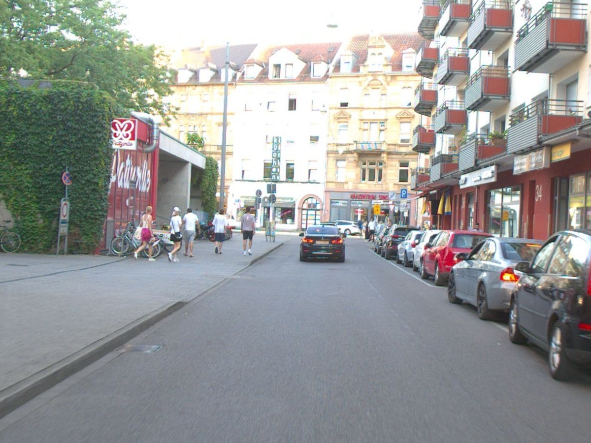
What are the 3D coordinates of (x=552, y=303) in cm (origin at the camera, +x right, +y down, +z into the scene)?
(286, 87, 868)

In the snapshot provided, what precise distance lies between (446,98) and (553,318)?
1720 inches

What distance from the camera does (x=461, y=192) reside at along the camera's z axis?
44813 mm

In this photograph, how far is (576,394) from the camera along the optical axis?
749cm

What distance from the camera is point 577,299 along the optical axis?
7986 mm

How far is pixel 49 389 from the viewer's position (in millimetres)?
7445

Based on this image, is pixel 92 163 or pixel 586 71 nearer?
pixel 586 71

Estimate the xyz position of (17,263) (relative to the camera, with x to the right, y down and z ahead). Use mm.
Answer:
(-7625, 1109, 22486)

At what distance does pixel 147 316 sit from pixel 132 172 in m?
20.9

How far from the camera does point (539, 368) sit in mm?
8798

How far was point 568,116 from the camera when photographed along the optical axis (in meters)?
23.8

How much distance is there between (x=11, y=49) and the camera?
1309 inches

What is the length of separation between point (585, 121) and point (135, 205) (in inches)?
758

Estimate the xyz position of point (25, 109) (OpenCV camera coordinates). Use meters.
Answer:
(-8.87, -3.52, 26.87)

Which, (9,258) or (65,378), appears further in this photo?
(9,258)

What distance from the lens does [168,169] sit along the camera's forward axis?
4535 centimetres

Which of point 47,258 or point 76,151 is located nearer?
point 47,258

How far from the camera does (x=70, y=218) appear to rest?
26.9 metres

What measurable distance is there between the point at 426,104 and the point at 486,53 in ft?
56.8

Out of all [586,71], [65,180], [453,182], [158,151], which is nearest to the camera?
[586,71]

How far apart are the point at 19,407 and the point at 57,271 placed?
1403 centimetres

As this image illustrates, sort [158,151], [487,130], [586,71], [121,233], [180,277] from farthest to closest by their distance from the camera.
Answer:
[487,130] > [158,151] > [121,233] > [586,71] > [180,277]

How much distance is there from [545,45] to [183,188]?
25.8 meters
